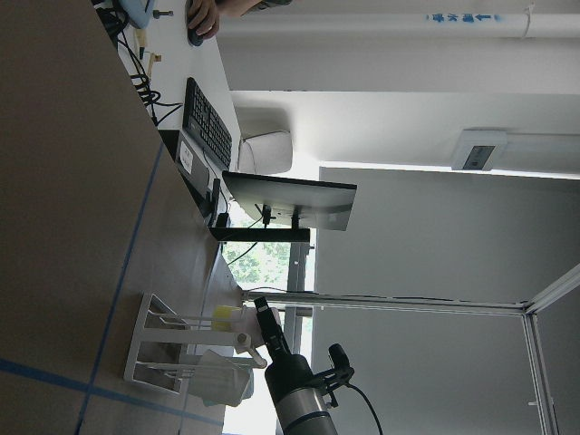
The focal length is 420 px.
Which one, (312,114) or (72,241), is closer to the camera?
(72,241)

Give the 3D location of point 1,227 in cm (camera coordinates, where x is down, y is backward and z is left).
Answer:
(0.7, -37.7, 26.0)

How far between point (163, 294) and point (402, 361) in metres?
1.956

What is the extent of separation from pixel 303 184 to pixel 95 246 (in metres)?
0.526

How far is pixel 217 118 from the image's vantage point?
1.351 meters

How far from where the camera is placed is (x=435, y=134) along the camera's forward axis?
8.183 feet

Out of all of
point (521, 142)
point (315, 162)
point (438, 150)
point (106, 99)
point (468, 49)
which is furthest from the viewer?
point (315, 162)

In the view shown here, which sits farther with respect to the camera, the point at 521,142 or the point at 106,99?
the point at 521,142

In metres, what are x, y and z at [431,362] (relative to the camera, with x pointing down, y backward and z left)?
(0.799, -2.366, -0.794)

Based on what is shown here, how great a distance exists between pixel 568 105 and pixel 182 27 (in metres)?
2.076

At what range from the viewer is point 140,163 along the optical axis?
0.641 meters

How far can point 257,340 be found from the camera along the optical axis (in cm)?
69.2

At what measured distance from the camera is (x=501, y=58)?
223.1 cm

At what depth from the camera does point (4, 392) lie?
1.268 ft

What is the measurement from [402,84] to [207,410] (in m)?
1.861

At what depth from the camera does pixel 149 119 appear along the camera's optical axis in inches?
26.23

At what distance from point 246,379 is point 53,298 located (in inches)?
13.63

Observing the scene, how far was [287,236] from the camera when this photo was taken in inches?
47.26

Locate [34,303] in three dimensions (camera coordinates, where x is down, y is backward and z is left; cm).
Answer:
(8.4, -42.4, 25.8)

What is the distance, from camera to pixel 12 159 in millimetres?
386

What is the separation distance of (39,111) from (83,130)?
0.254ft

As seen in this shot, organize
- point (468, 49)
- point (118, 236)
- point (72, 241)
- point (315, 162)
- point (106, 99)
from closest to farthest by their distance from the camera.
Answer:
1. point (72, 241)
2. point (106, 99)
3. point (118, 236)
4. point (468, 49)
5. point (315, 162)

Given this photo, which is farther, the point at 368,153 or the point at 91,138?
the point at 368,153
